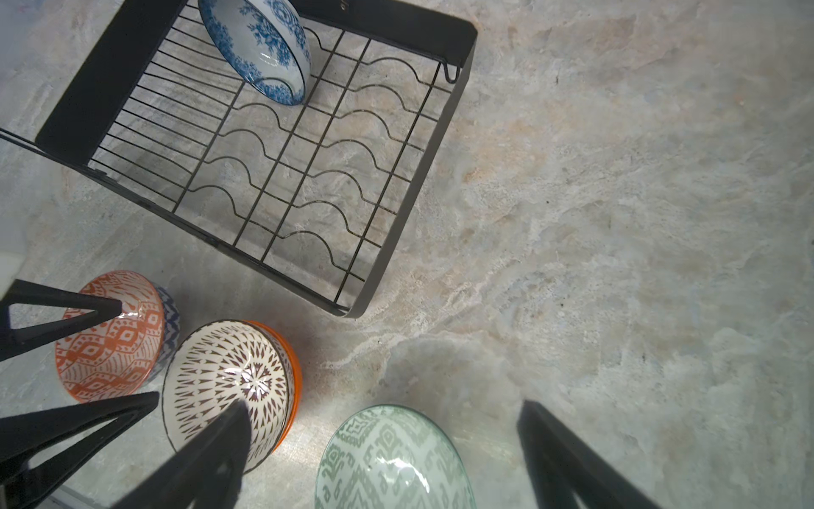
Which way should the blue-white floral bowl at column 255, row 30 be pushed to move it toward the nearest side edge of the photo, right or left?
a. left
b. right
a
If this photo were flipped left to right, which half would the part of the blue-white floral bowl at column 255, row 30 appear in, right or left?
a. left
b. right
b
